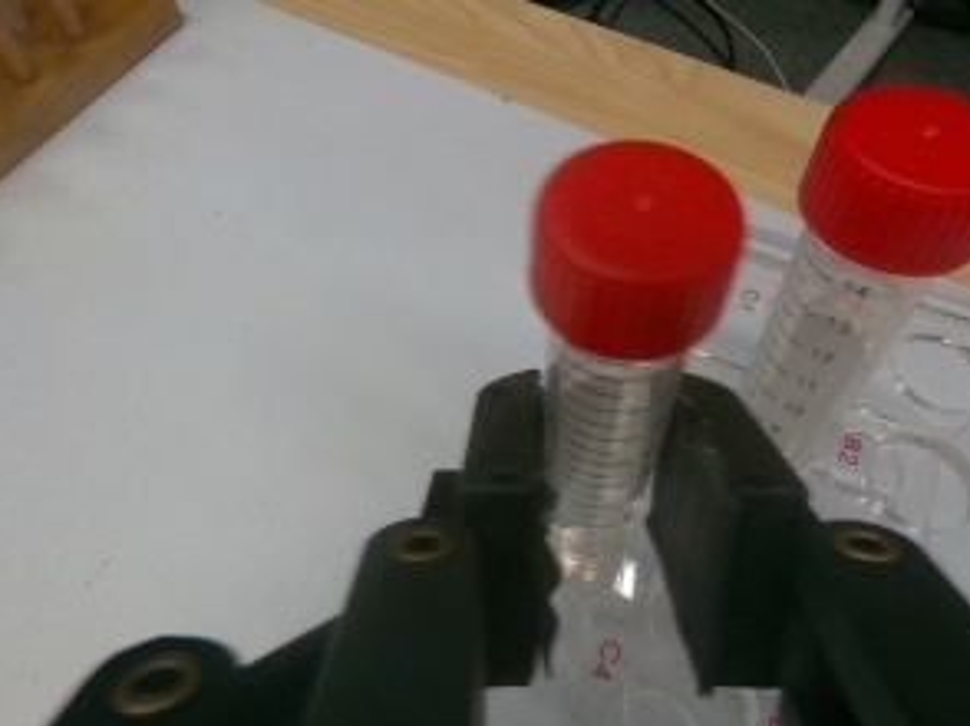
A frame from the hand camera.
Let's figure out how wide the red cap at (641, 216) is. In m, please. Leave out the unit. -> 0.015
